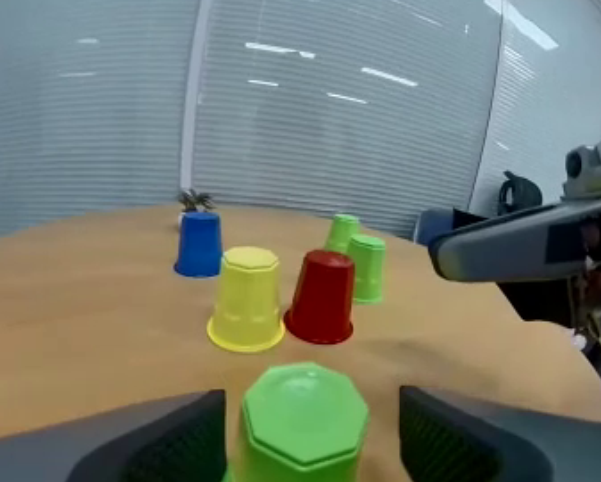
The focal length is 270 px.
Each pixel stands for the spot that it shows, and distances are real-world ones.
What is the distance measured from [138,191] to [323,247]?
651 millimetres

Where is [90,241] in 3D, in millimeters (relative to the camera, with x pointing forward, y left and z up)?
(416, 371, 4)

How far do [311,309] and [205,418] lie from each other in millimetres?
175

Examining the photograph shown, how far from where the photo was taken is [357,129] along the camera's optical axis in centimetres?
86.8

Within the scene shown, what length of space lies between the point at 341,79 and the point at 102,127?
77.1 centimetres

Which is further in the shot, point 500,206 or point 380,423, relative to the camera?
point 500,206

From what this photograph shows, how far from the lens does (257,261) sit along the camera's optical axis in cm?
22.4

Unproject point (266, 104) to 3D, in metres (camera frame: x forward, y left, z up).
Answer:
(0.806, 0.110, 0.429)

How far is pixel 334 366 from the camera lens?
21.4 cm

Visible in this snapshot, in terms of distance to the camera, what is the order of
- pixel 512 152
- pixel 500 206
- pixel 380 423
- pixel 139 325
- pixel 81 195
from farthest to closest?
pixel 512 152, pixel 500 206, pixel 81 195, pixel 139 325, pixel 380 423

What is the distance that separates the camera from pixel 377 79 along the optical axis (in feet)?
2.704

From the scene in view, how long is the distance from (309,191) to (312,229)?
10.76 inches

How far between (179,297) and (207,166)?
64.0 cm

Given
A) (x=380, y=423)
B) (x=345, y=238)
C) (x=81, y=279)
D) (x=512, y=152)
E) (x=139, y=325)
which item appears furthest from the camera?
(x=512, y=152)

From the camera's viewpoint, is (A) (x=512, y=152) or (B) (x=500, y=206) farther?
(A) (x=512, y=152)

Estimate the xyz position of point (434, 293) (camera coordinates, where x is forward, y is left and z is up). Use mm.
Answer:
(387, -210, -81)

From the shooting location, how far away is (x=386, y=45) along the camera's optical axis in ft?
2.591

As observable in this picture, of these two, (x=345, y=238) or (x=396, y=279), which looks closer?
(x=396, y=279)

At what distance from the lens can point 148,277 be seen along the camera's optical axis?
0.324 metres

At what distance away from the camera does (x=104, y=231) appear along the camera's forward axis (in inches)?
18.88

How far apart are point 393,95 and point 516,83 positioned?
0.633 m

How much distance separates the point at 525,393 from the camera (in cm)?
18.3

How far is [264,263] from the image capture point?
223mm
